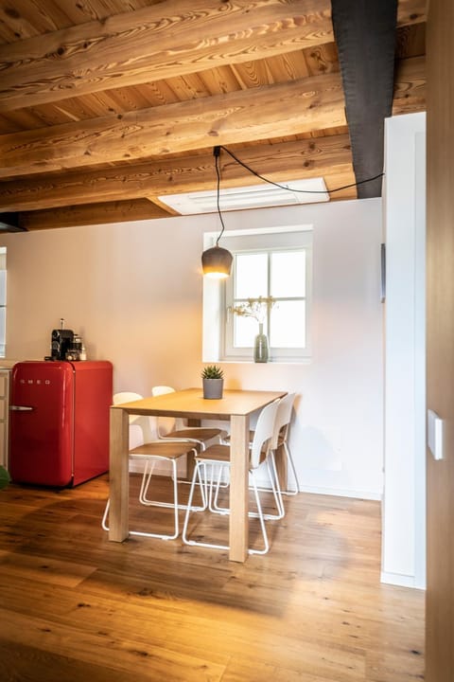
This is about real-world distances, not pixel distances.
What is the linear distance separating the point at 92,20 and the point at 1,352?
136 inches

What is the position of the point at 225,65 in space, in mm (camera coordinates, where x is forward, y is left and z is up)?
(2164, 7, 1395)

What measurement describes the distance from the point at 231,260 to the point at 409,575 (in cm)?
207

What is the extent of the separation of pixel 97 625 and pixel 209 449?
125 centimetres

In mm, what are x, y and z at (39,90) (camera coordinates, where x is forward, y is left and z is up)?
(2152, 948, 1263)

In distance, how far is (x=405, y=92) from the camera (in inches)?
86.4

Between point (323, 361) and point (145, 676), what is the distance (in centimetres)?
242

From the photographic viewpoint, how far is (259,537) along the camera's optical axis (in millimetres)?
2562

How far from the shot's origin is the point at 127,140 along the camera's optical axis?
105 inches

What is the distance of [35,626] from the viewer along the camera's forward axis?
5.65 feet

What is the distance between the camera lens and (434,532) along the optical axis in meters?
0.94

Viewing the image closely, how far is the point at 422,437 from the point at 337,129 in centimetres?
202

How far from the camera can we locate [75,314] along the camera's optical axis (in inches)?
163

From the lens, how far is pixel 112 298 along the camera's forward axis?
402cm

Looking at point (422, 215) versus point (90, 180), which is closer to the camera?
point (422, 215)

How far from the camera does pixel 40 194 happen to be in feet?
11.9

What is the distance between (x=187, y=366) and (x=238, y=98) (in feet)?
7.03

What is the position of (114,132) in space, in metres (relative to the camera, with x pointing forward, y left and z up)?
(2.69, 0.71, 1.31)

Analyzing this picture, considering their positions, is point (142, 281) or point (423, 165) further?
point (142, 281)

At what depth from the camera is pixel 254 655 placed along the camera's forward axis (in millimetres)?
1571

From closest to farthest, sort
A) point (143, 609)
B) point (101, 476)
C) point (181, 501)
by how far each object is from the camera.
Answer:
point (143, 609), point (181, 501), point (101, 476)

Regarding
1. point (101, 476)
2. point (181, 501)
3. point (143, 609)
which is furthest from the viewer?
point (101, 476)
